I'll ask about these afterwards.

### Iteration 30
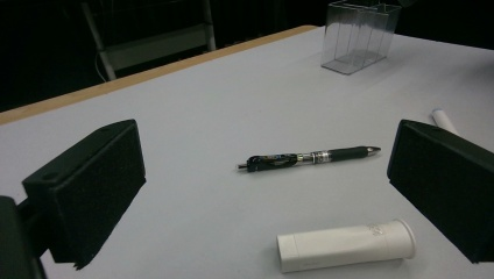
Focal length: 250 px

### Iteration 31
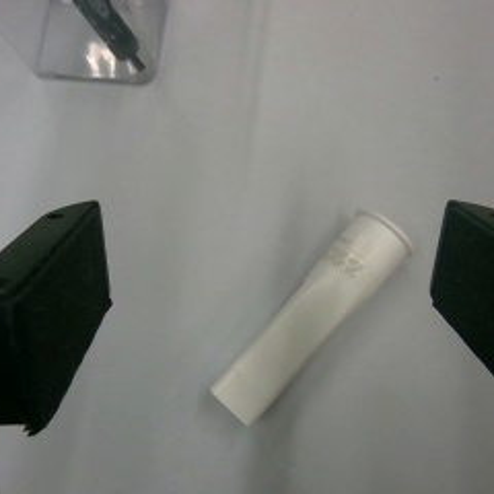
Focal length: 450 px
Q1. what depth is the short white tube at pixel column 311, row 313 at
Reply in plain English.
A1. 16.1 cm or so.

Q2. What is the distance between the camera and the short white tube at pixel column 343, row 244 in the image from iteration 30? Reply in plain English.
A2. 16.7 cm.

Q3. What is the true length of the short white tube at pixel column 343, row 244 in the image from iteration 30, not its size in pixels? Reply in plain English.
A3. That's around 8.9 cm.

